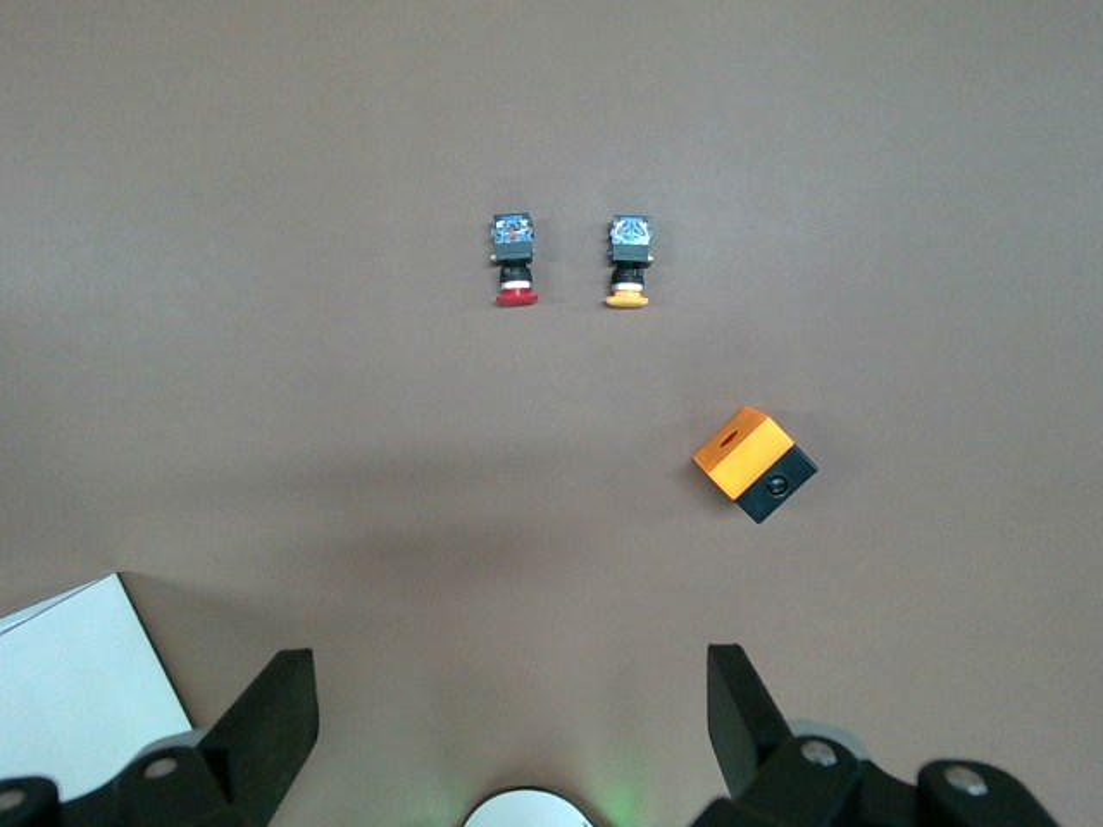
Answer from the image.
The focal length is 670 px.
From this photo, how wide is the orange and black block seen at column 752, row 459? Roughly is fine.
7 centimetres
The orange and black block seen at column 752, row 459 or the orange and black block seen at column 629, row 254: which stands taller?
the orange and black block seen at column 752, row 459
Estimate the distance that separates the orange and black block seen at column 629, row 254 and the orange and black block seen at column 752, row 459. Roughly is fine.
21 centimetres
